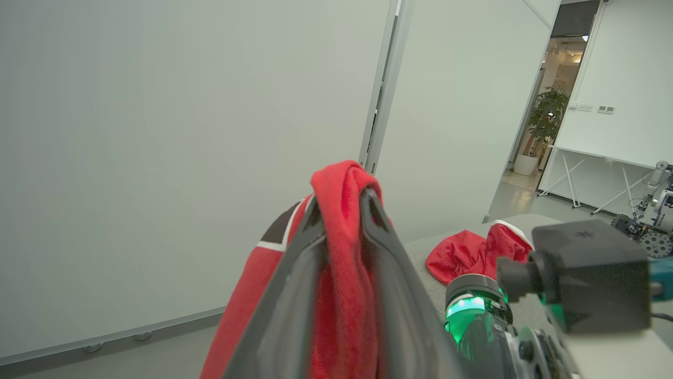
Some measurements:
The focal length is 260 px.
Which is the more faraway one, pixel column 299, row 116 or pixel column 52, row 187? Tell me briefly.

Probably pixel column 299, row 116.

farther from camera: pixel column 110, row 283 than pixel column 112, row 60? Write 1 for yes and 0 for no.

1

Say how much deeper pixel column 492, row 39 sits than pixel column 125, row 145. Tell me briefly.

508 millimeters behind.

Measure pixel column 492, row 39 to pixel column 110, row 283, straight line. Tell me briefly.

Best guess: 1407 millimeters.

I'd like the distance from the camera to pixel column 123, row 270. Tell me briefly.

Approximately 526 millimeters.

